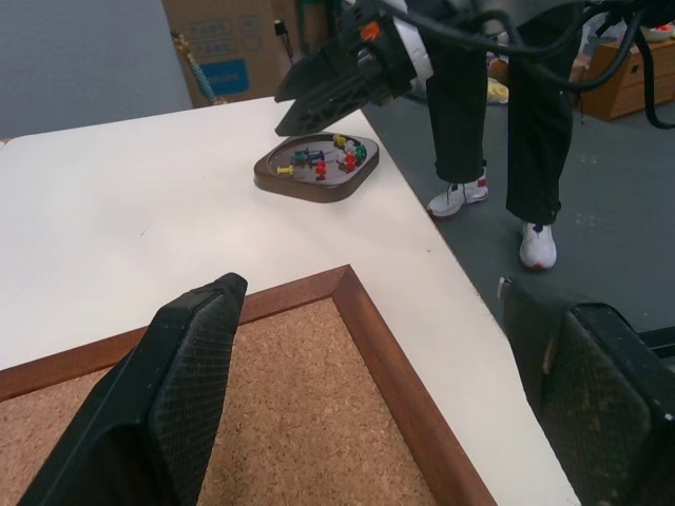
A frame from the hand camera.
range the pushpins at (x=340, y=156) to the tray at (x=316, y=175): 0.030 metres
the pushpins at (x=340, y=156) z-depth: 0.345 metres
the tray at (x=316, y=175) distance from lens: 0.331 metres
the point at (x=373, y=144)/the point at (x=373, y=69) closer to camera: The point at (x=373, y=69)
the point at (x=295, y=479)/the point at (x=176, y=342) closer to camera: The point at (x=176, y=342)
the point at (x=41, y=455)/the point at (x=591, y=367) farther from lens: The point at (x=41, y=455)
